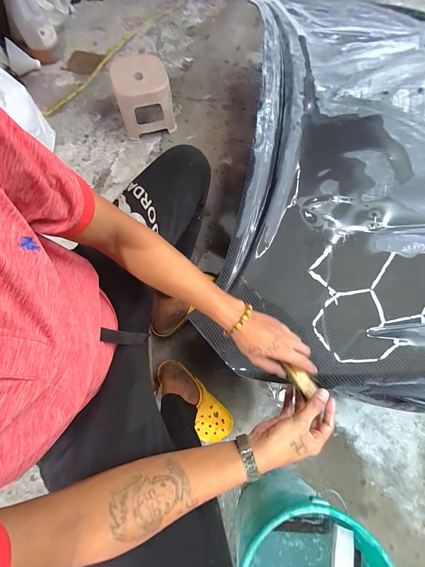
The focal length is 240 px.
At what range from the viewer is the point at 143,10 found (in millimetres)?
1423

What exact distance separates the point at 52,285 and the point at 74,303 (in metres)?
0.074

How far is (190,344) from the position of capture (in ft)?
2.439

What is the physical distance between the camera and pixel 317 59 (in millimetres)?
761

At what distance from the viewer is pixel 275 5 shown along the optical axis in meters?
0.909

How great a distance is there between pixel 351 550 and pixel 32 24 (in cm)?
222.4

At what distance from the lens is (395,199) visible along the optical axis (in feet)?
1.822

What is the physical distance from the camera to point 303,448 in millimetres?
337

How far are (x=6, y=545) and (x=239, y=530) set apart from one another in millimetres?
483

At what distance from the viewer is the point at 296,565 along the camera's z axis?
0.441 m

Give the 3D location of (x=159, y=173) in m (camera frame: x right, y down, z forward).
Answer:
(-0.109, -0.226, 0.491)

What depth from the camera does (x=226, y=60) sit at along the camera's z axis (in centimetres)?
128.3

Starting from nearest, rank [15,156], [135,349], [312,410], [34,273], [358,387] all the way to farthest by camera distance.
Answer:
[15,156] < [34,273] < [312,410] < [135,349] < [358,387]

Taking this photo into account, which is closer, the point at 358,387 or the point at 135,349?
the point at 135,349

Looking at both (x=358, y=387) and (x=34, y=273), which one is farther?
(x=358, y=387)

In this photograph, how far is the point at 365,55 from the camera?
0.723 metres

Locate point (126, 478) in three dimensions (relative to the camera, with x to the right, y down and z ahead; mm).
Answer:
(-106, 241, 296)

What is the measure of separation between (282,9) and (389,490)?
5.336 ft

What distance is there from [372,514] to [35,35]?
2.331m

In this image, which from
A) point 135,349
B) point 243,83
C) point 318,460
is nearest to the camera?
point 135,349

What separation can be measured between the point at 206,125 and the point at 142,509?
1.320 metres

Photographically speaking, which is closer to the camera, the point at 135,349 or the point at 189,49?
the point at 135,349

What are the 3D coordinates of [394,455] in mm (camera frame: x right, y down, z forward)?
(504, 475, 661)
